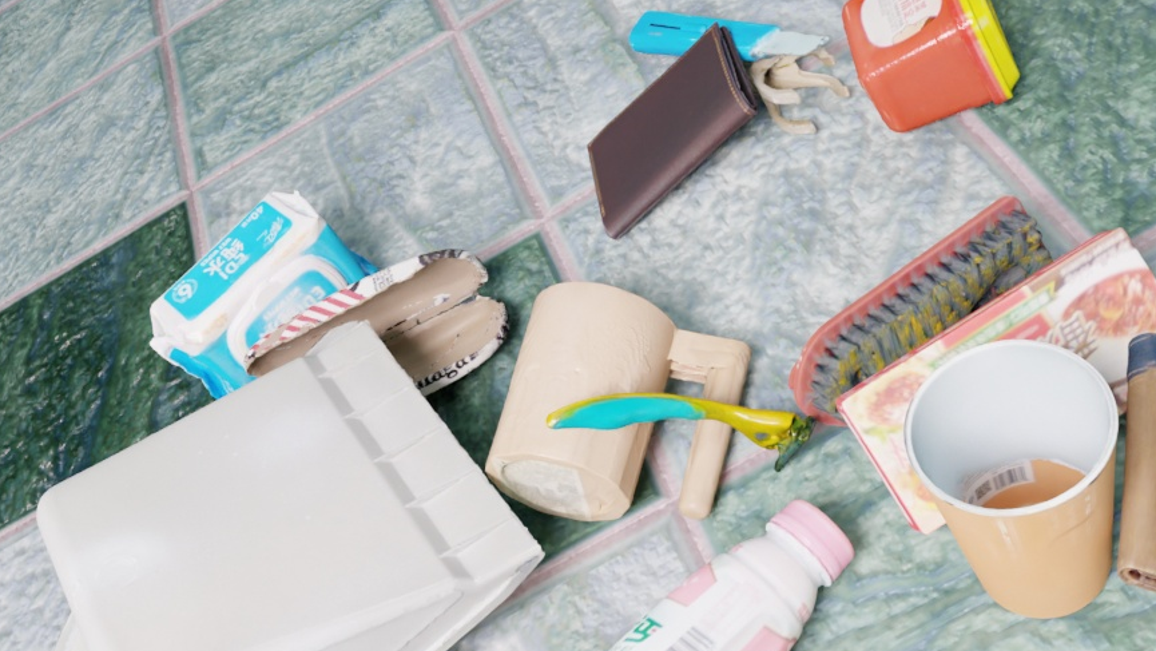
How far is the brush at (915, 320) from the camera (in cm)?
62.1
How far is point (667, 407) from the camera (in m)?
0.595
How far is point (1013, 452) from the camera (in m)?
0.472
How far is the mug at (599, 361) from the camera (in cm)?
65.6
